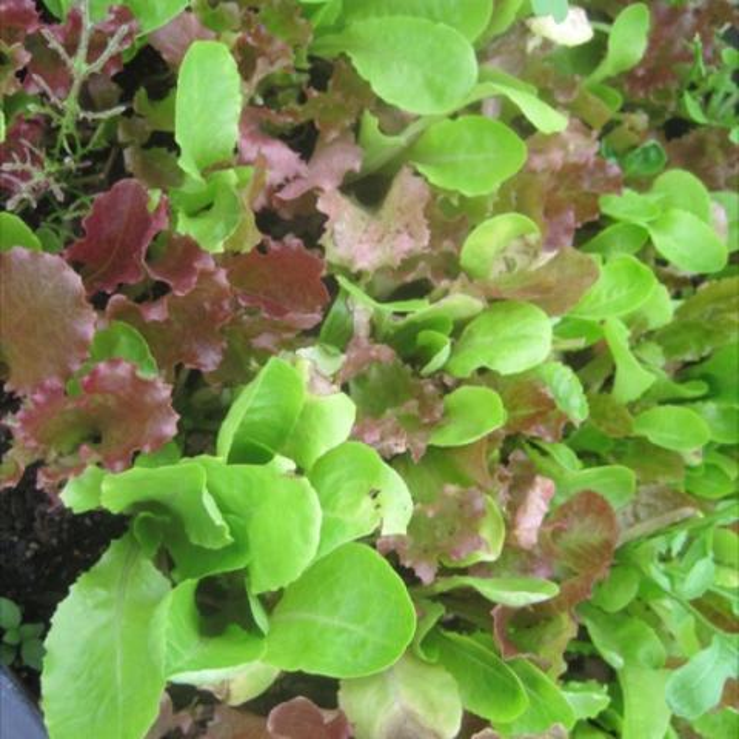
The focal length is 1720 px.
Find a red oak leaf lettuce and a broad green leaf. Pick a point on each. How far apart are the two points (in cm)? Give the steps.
Red oak leaf lettuce: at (96, 421), depth ~ 59.7 cm
Broad green leaf: at (408, 60), depth ~ 66.0 cm
Gap across the image ~ 17.6 cm
Depth gap = 66.0 - 59.7 = 6.3 cm
Total distance = sqrt(gap across the image**2 + depth gap**2) = sqrt(17.6**2 + 6.3**2) = 18.7 cm
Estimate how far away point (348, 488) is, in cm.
60.4
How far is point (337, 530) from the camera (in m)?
0.583
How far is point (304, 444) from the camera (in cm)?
60.2
